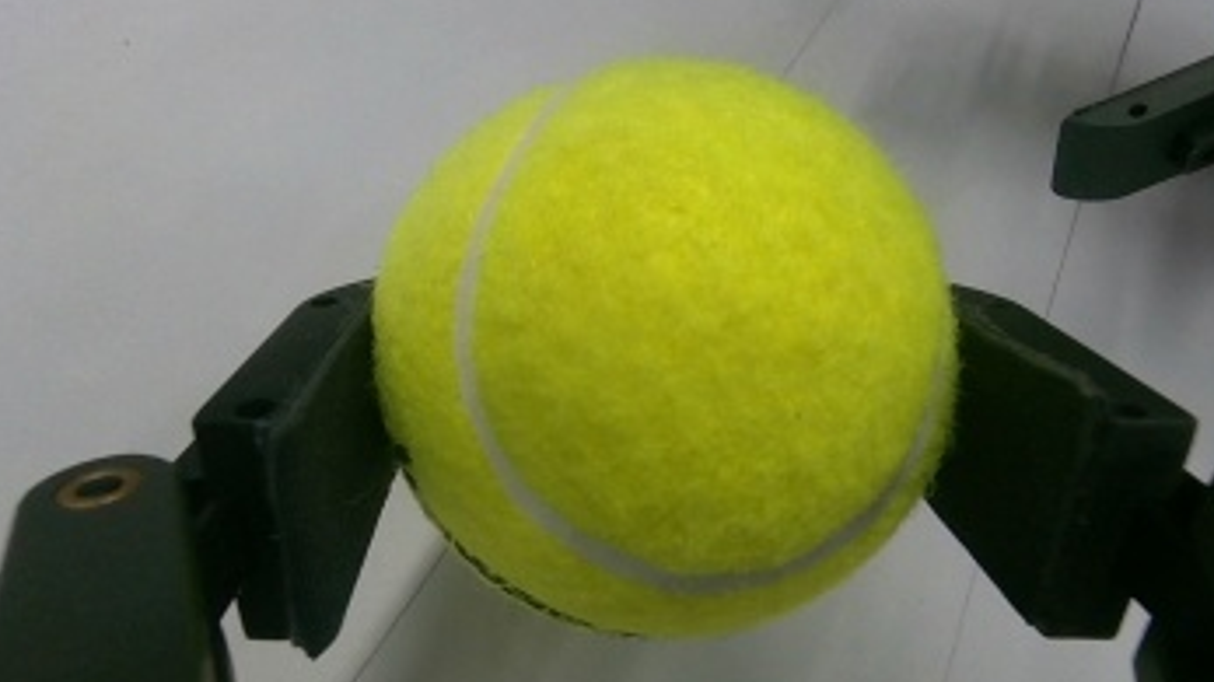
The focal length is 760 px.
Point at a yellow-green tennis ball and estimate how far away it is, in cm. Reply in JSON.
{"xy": [666, 361], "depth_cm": 7.3}
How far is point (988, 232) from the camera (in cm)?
20.9
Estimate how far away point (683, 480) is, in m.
0.075
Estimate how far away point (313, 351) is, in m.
0.087
